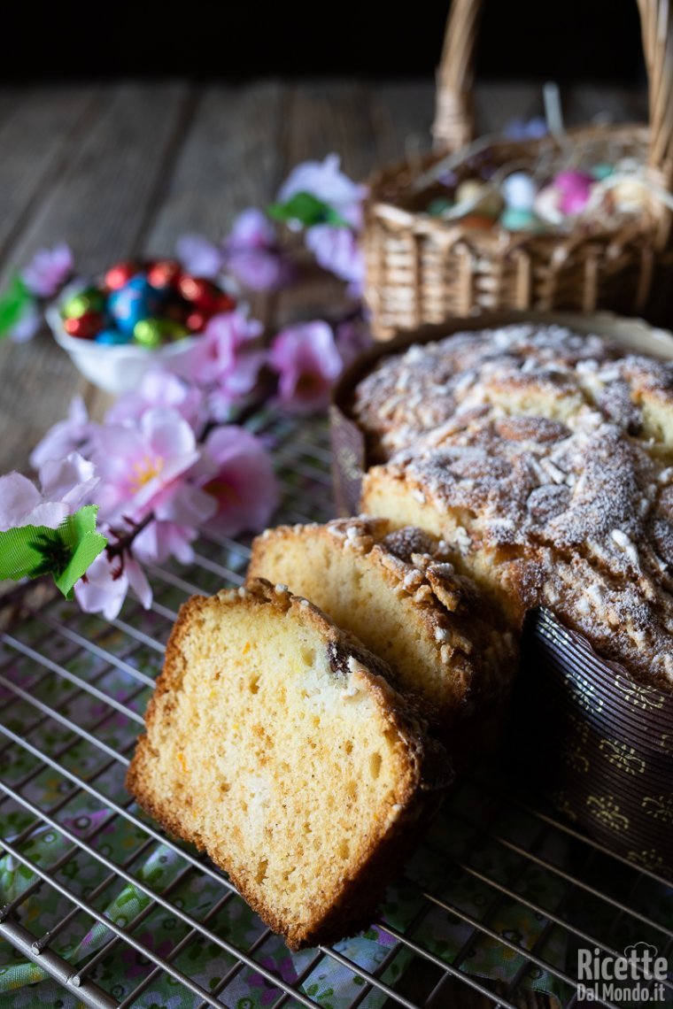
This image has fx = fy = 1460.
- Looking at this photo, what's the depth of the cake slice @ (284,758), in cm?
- I'd estimate 48.5 centimetres.
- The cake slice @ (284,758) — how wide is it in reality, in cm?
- Something like 9.1 centimetres.
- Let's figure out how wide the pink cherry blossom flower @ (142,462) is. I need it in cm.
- Something like 5.1 centimetres.
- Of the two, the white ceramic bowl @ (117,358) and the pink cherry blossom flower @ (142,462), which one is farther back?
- It's the white ceramic bowl.
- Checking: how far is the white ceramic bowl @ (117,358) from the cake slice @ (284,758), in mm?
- Roughly 301 millimetres.
